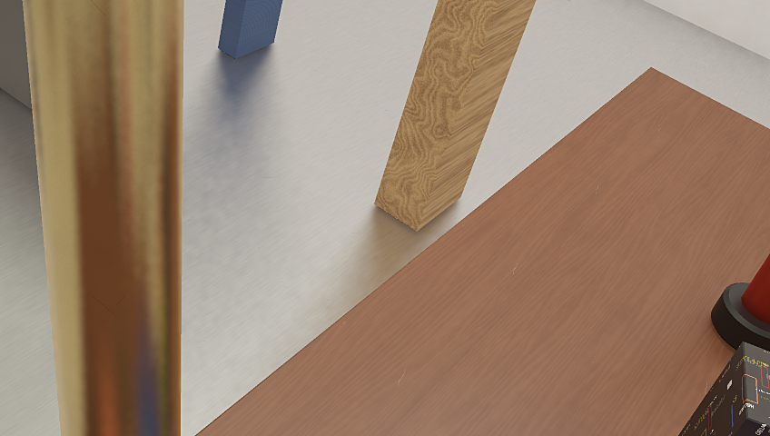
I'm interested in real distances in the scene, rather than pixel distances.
Pixel <471, 74> lies at a distance from pixel <59, 74> of about one hundred fifty-three centimetres.
Pixel <585, 85> is at a depth of two hundred seventy-seven centimetres.
The estimated distance from pixel <765, 262> to pixel <735, 330> is seven centimetres.
The distance from the camera to pixel <505, 112> is two hundred fifty-three centimetres.
Along the camera's viewing axis, pixel <471, 74> is one hundred eighty centimetres out.
